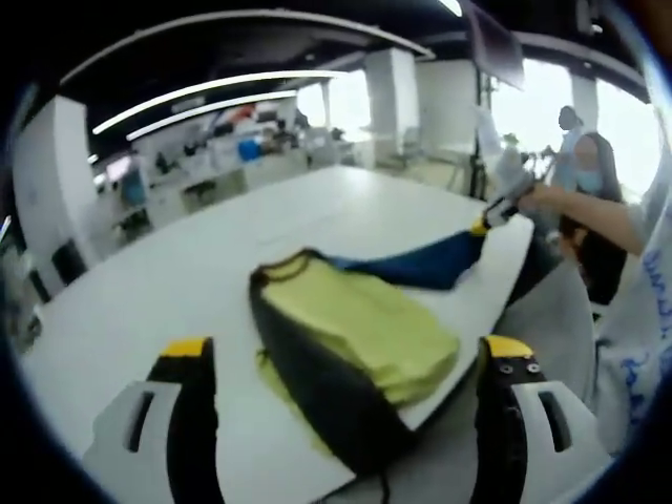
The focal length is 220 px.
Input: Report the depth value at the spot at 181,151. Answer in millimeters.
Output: 4156 mm or so.
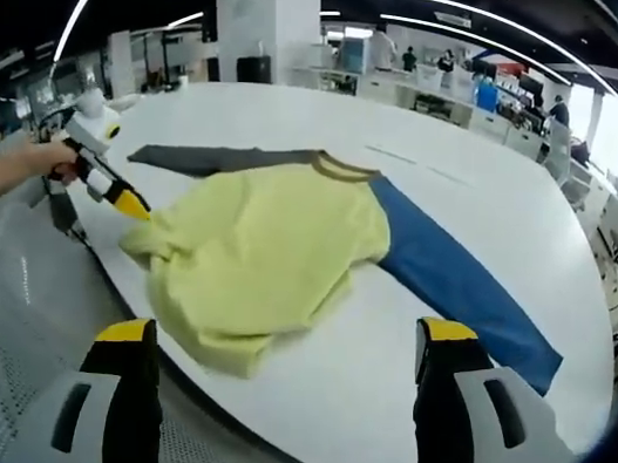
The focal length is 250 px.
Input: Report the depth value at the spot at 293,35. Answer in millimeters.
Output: 2354 mm or so.
